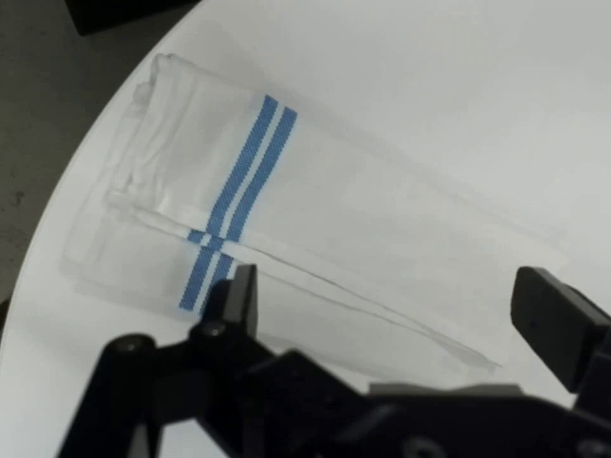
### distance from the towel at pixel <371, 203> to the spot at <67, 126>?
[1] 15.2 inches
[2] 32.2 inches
[2]

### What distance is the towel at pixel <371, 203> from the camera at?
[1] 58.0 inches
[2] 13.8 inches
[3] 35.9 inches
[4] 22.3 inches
[2]

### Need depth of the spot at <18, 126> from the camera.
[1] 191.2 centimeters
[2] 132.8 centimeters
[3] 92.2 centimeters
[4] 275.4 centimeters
[3]

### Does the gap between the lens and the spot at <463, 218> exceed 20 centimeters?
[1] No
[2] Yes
[2]

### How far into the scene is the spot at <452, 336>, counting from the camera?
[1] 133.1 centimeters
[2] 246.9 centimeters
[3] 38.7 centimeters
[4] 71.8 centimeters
[3]

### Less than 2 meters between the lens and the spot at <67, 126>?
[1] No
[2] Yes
[2]

